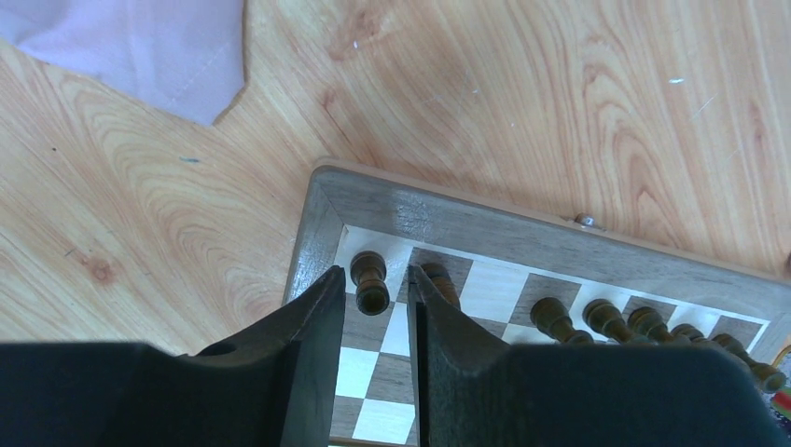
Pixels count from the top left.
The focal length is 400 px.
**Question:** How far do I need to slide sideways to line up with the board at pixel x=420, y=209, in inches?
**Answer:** For the board at pixel x=420, y=209: 0.7 in right.

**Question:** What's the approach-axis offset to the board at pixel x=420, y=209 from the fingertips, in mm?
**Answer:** About 39 mm.

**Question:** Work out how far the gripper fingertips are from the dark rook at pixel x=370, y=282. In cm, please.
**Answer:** About 1.4 cm straight-line.

